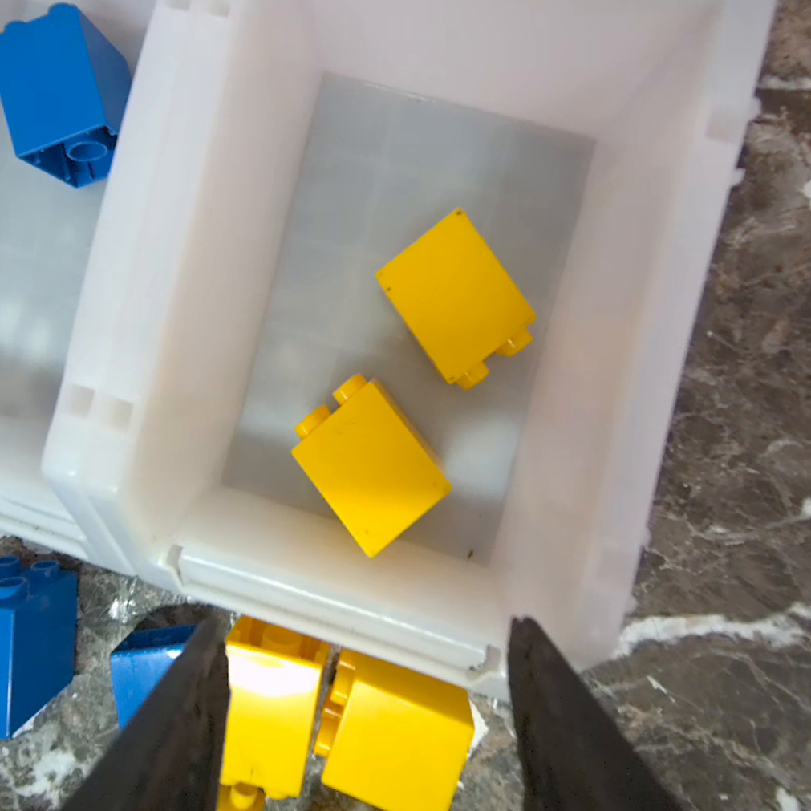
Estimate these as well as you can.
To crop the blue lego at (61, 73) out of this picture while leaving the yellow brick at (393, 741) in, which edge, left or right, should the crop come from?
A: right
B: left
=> B
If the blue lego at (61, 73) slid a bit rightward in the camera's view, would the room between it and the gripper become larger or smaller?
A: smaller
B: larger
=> A
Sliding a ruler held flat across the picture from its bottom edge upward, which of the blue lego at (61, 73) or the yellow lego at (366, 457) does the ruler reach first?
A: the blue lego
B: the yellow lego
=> B
